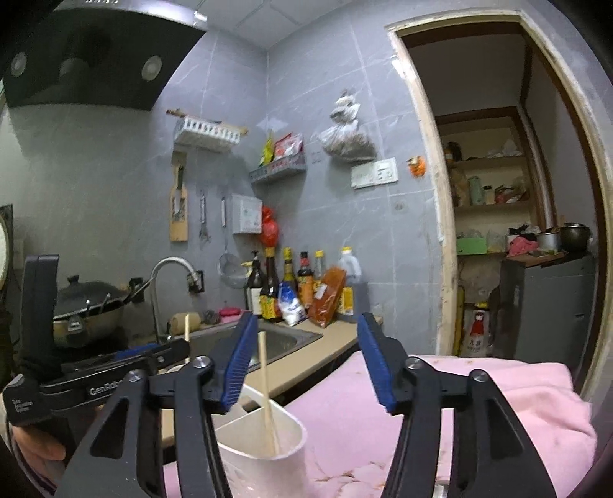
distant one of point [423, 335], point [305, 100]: point [305, 100]
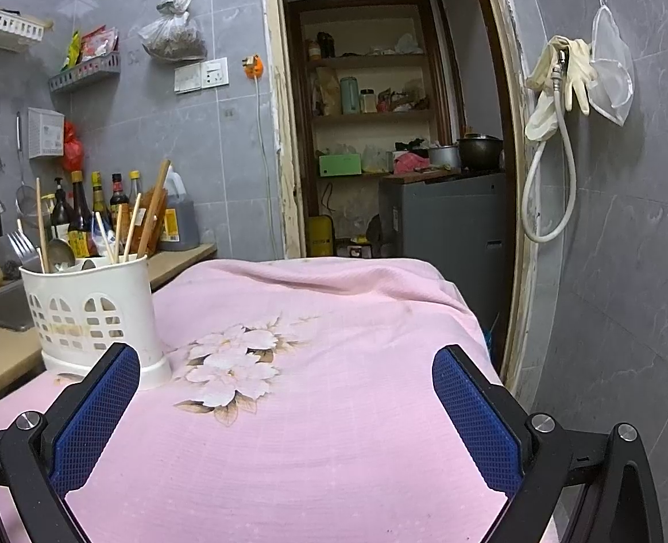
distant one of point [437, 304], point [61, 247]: point [437, 304]
